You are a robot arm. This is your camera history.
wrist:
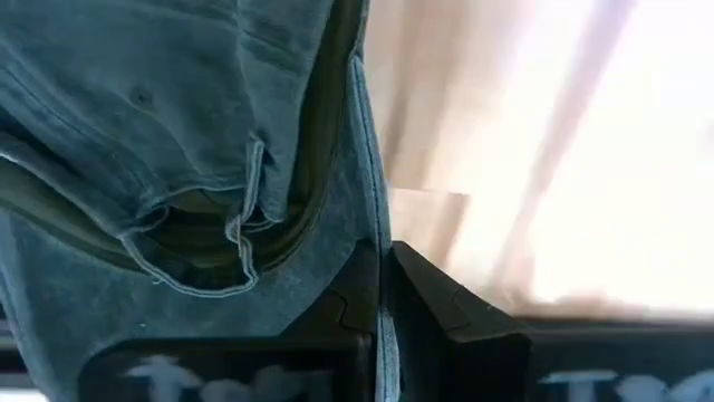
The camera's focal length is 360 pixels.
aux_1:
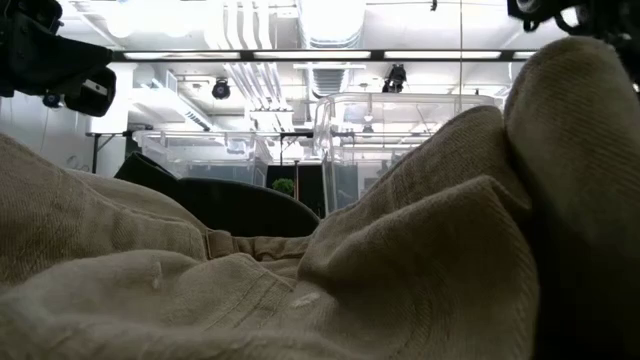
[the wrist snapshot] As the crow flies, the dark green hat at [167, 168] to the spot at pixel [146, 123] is 22 millimeters.
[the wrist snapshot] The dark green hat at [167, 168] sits 171 millimeters from the camera.
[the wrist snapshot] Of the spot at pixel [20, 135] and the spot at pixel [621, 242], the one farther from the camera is the spot at pixel [621, 242].
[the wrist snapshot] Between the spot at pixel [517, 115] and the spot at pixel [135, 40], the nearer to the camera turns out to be the spot at pixel [135, 40].
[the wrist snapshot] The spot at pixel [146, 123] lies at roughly 162 millimeters from the camera.
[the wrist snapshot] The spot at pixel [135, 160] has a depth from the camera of 169 millimeters.
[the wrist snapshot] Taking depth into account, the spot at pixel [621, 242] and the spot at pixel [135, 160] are 282 millimeters apart.
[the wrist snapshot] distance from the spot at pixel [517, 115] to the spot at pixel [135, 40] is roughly 173 millimeters
